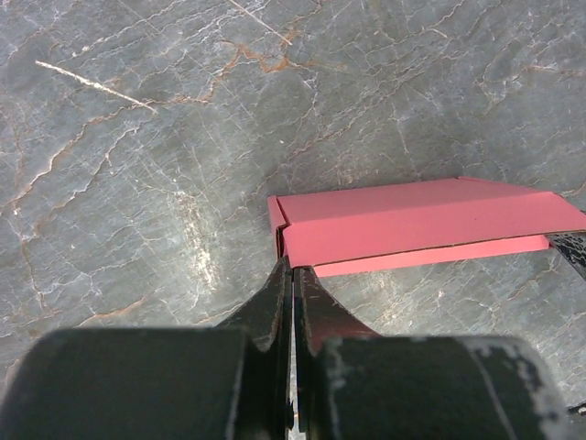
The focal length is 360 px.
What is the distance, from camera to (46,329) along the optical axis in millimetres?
223

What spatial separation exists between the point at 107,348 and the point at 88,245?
21.5cm

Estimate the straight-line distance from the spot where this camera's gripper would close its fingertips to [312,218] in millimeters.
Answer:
25

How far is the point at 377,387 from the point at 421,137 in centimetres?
22.1

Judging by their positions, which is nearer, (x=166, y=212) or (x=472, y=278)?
(x=166, y=212)

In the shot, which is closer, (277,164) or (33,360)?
(33,360)

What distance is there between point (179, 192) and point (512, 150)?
21.7 cm

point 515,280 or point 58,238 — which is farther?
point 515,280

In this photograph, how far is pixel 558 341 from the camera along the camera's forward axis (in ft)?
0.86

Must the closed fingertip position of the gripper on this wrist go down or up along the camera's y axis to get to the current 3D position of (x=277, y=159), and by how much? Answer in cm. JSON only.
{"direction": "up", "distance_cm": 5.7}

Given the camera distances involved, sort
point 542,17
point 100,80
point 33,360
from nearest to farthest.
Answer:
point 33,360 < point 100,80 < point 542,17

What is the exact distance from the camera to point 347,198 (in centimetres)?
19.8

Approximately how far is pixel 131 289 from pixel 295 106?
0.15 metres

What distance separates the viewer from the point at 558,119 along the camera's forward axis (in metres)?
0.24

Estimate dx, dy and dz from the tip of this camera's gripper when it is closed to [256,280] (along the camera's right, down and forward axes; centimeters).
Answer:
(-2.5, 1.9, 8.3)

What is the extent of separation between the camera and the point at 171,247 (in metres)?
0.22

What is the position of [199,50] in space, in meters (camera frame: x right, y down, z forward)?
(-0.058, -0.099, 0.207)

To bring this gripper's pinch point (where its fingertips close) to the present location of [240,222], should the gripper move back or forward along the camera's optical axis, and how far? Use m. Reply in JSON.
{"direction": "forward", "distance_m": 0.076}

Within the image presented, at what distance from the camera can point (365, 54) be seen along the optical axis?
21.7 cm

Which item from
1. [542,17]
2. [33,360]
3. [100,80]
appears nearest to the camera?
[33,360]

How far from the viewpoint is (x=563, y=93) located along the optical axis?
23.4 cm

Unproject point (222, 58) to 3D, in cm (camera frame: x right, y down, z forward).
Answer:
(-4.4, -9.5, 20.9)

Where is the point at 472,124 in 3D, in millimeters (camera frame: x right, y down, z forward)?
(112, -62, 231)

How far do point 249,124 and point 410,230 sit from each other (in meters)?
0.12

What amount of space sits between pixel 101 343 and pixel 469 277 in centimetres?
25.5

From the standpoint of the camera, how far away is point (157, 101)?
20.9 cm

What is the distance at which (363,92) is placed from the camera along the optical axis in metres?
0.22
